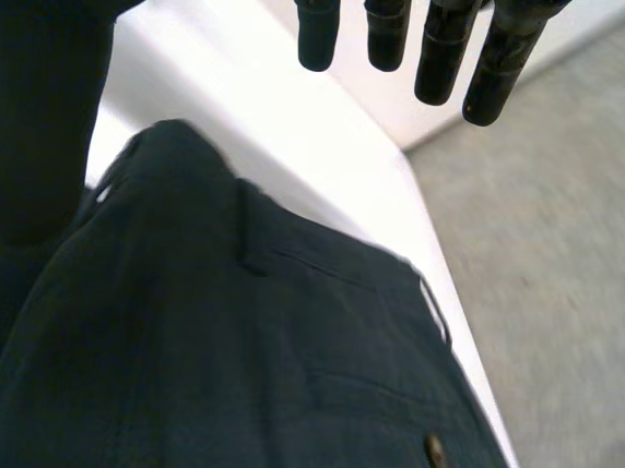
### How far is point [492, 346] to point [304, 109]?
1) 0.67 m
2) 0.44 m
2

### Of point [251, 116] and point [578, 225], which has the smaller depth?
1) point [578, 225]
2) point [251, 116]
2

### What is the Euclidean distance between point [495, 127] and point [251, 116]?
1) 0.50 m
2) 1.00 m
1

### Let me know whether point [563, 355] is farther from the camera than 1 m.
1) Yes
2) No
2

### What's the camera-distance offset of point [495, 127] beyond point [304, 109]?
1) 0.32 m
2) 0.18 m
2

